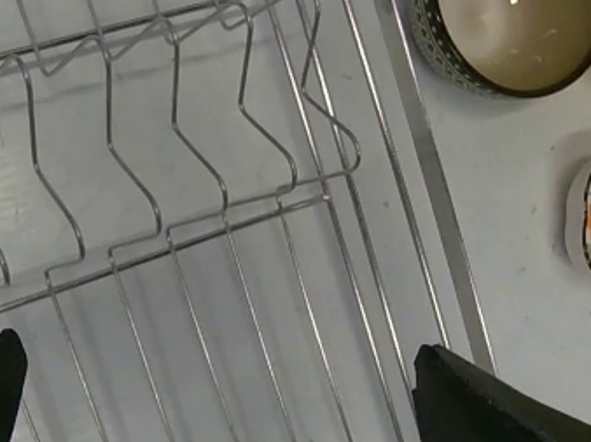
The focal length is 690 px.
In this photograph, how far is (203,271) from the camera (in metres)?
0.365

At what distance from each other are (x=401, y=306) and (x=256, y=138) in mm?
131

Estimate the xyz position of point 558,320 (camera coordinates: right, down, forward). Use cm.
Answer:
(16.9, 6.5, 45.0)

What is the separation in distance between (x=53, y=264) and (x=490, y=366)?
27.0 cm

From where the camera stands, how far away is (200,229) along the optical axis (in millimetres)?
364

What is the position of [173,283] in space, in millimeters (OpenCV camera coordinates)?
(-65, 33, 358)

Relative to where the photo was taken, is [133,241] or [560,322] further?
[560,322]

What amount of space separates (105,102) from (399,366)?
0.734ft

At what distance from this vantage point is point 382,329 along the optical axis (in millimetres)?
403

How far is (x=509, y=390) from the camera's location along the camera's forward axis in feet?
0.380

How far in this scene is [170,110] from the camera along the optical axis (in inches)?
14.15

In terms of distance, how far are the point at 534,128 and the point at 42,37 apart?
29.6 cm

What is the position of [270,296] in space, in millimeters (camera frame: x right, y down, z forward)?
(-14, 42, 378)

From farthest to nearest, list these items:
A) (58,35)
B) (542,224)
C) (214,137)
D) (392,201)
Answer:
1. (542,224)
2. (392,201)
3. (214,137)
4. (58,35)

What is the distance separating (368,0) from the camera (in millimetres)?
404

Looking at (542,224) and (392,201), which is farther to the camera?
(542,224)

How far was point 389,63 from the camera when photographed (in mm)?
407

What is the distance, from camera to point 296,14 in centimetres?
38.7

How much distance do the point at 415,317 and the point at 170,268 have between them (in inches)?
5.94

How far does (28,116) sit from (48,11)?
0.053 metres

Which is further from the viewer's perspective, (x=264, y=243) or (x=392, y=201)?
(x=392, y=201)

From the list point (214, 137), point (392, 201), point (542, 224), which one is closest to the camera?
point (214, 137)

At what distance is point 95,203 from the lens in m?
0.344
